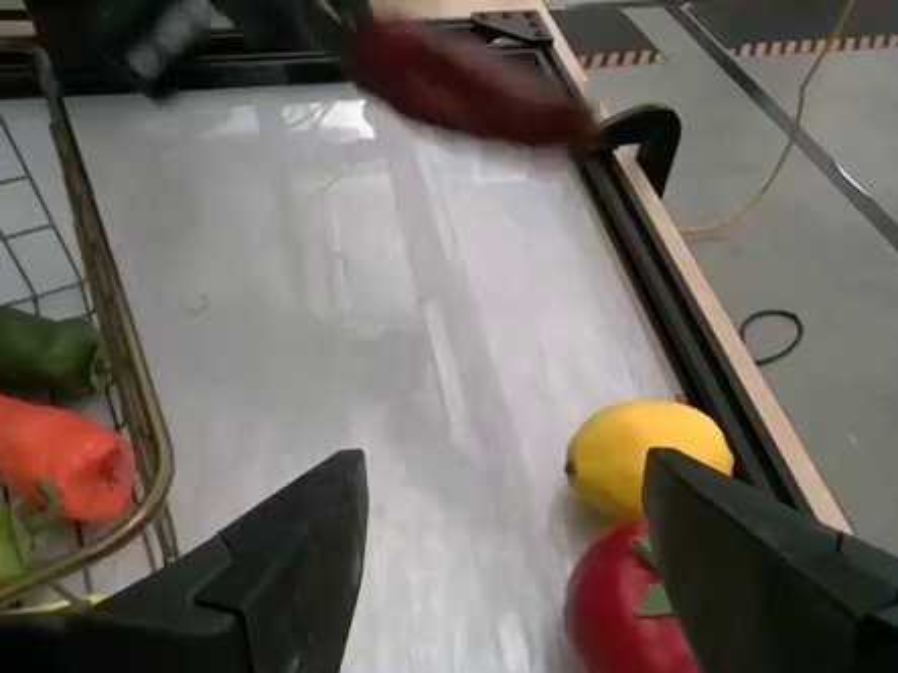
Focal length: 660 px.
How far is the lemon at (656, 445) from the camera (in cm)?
26.3
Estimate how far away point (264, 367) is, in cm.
34.0
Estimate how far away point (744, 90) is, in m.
2.328
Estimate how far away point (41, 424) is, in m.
0.267
